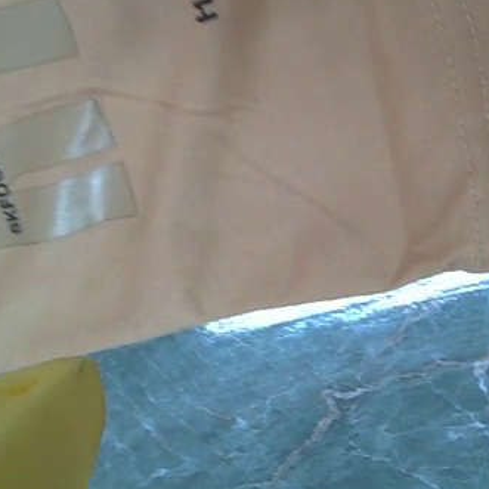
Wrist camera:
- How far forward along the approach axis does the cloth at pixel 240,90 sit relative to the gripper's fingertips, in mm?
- about 80 mm
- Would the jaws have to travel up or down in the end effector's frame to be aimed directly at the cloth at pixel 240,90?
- up
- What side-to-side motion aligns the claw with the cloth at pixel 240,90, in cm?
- 2.2 cm to the left
